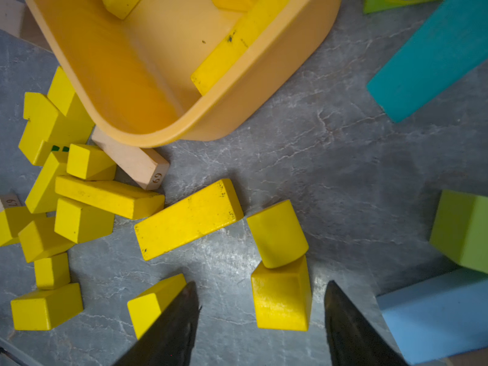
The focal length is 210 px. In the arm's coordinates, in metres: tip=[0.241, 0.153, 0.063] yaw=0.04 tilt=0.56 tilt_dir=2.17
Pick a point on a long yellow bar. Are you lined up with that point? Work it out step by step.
Long yellow bar: pixel (188, 218)
Where the gripper would land: (272, 273)
Error right in the image ≈ -0.067 m
Error up in the image ≈ 0.023 m
Image right, in the arm's axes = (cos(yaw), sin(yaw)) = (cos(0.04), sin(0.04)) = (0.999, 0.040)
Image up, in the arm's axes = (-sin(yaw), cos(yaw)) = (-0.040, 0.999)
Move = error right · image right + error up · image up = -0.067 · (0.999, 0.040) + 0.023 · (-0.040, 0.999) = (-0.068, 0.020) m
Target = tip + move = (0.241, 0.153) + (-0.068, 0.020) = (0.173, 0.173) m
Length of the move = √((-0.068)² + 0.020²) = 0.071 m
Lined up (within 0.02 m)? 0.071 ≥ 0.02, so no
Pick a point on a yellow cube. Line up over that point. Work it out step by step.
Yellow cube: pixel (281, 298)
Where the gripper would land: (272, 273)
Error right in the image ≈ 0.006 m
Error up in the image ≈ -0.012 m
Image right, in the arm's axes = (cos(yaw), sin(yaw)) = (cos(0.04), sin(0.04)) = (0.999, 0.040)
Image up, in the arm's axes = (-sin(yaw), cos(yaw)) = (-0.040, 0.999)
Move = error right · image right + error up · image up = 0.006 · (0.999, 0.040) + (-0.012) · (-0.040, 0.999) = (0.006, -0.012) m
Target = tip + move = (0.241, 0.153) + (0.006, -0.012) = (0.247, 0.141) m
Length of the move = √(0.006² + (-0.012)²) = 0.013 m
Lined up to begin with (within 0.02 m)? 0.013 < 0.02, so yes
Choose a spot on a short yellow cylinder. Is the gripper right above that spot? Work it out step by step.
Short yellow cylinder: pixel (277, 235)
Where the gripper would land: (272, 273)
Error right in the image ≈ 0.003 m
Error up in the image ≈ 0.020 m
Image right, in the arm's axes = (cos(yaw), sin(yaw)) = (cos(0.04), sin(0.04)) = (0.999, 0.040)
Image up, in the arm's axes = (-sin(yaw), cos(yaw)) = (-0.040, 0.999)
Move = error right · image right + error up · image up = 0.003 · (0.999, 0.040) + 0.020 · (-0.040, 0.999) = (0.002, 0.020) m
Target = tip + move = (0.241, 0.153) + (0.002, 0.020) = (0.243, 0.173) m
Length of the move = √(0.002² + 0.020²) = 0.02010 m
Lined up (within 0.02 m)? 0.02010 ≥ 0.02, so no
